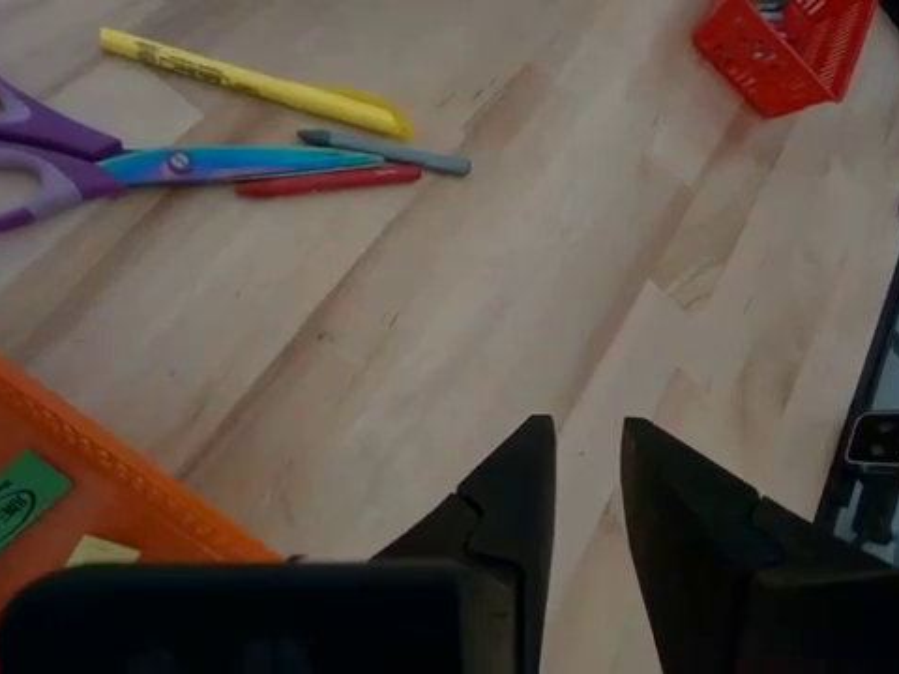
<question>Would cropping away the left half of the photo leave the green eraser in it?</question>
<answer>No.</answer>
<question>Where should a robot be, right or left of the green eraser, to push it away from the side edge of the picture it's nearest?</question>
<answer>Left.</answer>
